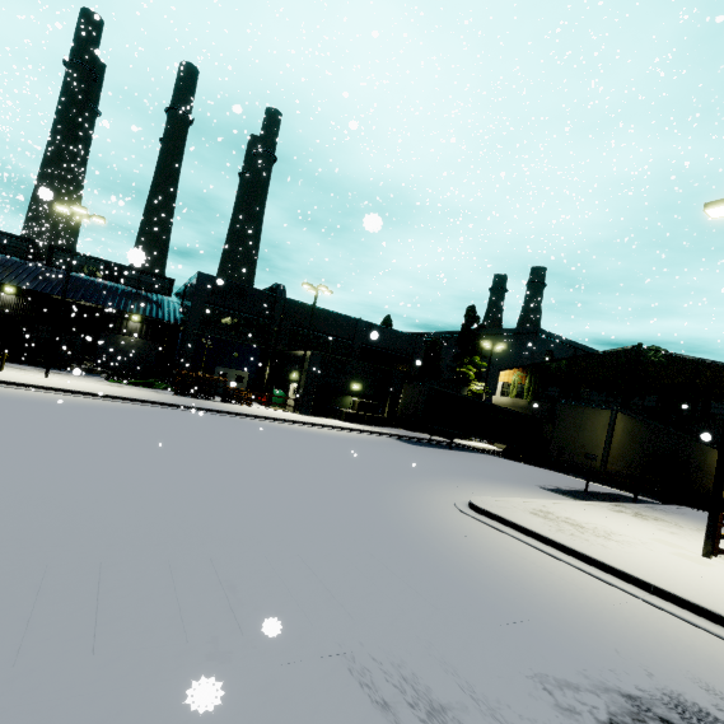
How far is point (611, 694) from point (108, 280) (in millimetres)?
46426

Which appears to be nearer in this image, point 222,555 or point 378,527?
point 222,555

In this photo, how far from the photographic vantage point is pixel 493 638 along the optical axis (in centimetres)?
522

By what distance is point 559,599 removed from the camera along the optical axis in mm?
6869

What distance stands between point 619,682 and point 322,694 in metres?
3.70

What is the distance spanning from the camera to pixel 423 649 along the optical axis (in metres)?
4.66

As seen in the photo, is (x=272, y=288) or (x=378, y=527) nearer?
(x=378, y=527)

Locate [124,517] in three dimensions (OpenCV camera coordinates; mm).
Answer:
(-4037, 2646, 6691)

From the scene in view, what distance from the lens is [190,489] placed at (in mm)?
8871

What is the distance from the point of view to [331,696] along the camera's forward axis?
12.0ft

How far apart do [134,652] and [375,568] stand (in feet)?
12.7

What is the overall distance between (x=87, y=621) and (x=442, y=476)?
14.6m

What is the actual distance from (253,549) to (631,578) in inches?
293

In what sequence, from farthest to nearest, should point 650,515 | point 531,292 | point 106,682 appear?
point 531,292 → point 650,515 → point 106,682

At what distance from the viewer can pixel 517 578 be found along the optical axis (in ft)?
24.4

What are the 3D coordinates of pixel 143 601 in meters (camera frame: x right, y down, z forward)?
(-2.53, 2.77, 4.52)

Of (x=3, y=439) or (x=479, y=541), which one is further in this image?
(x=3, y=439)

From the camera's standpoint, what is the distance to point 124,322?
125 feet

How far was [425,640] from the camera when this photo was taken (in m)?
4.86

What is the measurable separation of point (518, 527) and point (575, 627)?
4517mm

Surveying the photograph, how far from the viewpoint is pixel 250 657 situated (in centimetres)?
396

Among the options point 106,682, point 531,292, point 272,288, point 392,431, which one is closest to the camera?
point 106,682

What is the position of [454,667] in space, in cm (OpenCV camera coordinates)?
(104, 343, 446)
